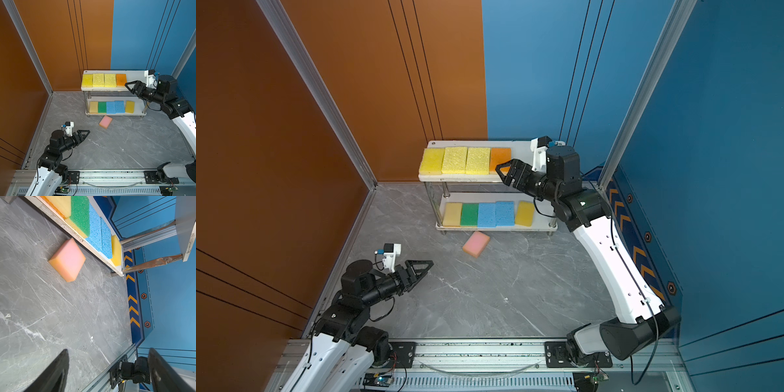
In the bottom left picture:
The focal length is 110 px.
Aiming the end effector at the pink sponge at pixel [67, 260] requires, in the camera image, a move up.
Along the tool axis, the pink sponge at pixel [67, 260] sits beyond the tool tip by 23.1 cm.
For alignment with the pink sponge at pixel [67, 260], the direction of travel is left.
